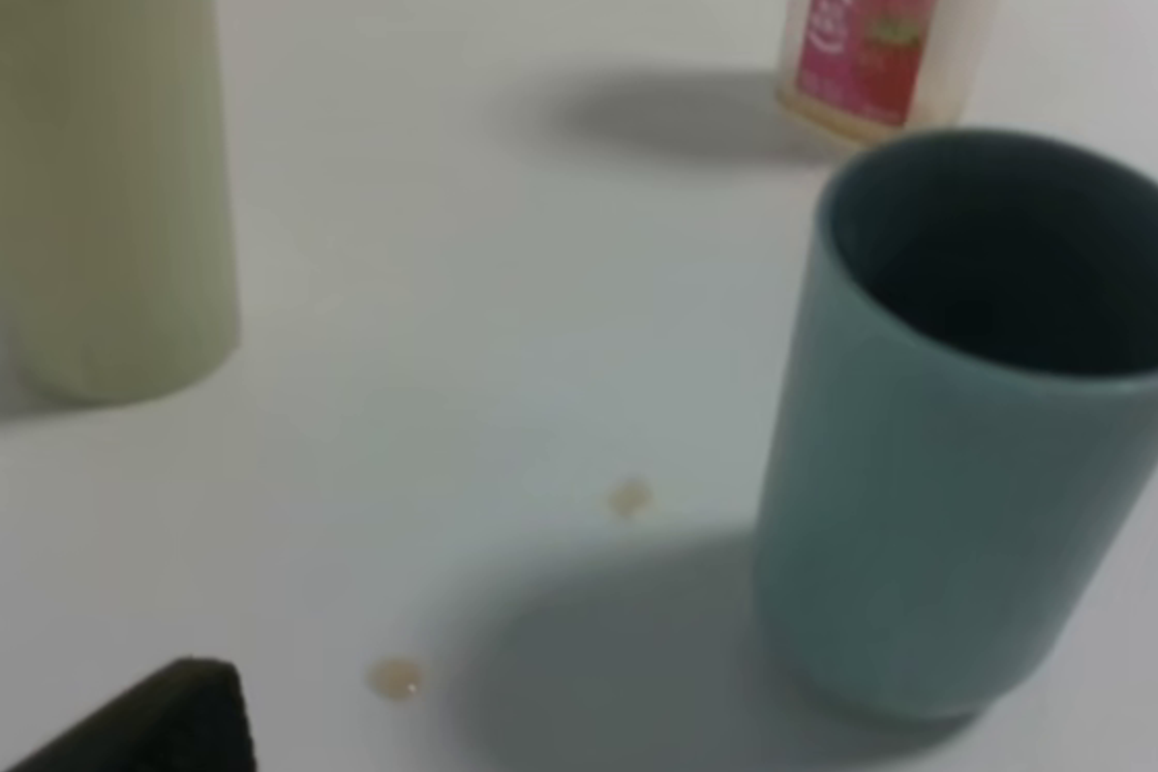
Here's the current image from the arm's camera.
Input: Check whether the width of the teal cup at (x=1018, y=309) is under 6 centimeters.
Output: No.
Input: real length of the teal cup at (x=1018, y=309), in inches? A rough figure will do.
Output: 5 inches.
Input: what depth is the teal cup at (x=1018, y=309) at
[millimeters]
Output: 289 millimeters.
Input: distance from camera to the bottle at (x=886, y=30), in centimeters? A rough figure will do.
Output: 44 centimeters.
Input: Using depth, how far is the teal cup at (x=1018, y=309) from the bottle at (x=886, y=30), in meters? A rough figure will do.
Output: 0.19 meters.
